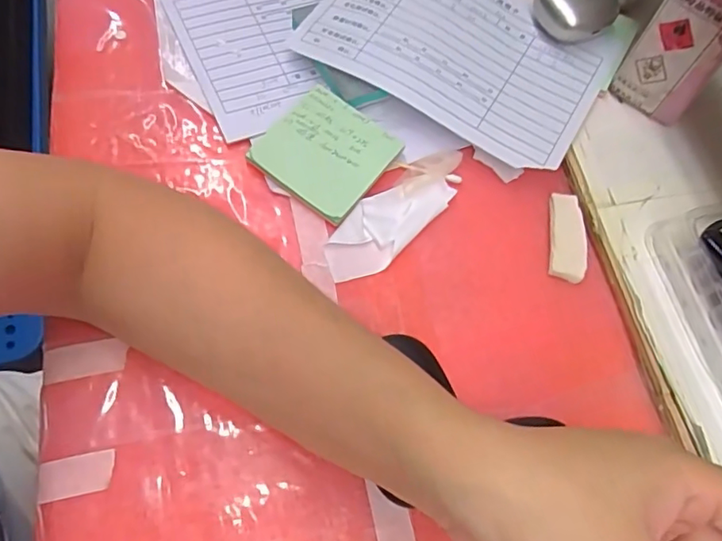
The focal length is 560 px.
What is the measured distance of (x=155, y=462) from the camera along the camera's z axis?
292 mm

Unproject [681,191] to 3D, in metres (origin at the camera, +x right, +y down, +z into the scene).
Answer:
(0.218, -0.054, 0.380)

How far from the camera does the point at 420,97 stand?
38.7 cm

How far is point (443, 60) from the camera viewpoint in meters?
0.40

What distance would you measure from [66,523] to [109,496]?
0.02 meters

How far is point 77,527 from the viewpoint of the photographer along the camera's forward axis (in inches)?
10.86

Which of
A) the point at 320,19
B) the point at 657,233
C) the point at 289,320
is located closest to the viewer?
the point at 289,320

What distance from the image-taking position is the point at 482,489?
0.20m

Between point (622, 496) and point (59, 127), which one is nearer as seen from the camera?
point (622, 496)

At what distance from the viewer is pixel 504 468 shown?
19.7 centimetres

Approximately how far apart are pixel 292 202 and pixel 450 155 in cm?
11.7

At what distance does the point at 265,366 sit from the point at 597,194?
260mm

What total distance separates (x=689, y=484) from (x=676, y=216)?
223 millimetres

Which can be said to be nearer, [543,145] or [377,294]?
[377,294]

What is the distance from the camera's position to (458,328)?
1.132ft

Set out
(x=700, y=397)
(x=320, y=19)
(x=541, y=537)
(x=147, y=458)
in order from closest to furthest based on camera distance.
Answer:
(x=541, y=537), (x=147, y=458), (x=700, y=397), (x=320, y=19)

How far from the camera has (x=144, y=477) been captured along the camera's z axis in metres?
0.29

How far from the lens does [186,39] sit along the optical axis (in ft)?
1.33

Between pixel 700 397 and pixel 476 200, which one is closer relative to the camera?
pixel 700 397

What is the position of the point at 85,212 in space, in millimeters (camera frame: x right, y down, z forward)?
(-127, -26, 256)

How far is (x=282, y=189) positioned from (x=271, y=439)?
0.516 ft

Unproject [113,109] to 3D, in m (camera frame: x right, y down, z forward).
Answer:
(-0.168, -0.110, 0.379)

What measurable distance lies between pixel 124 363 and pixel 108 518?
3.13 inches
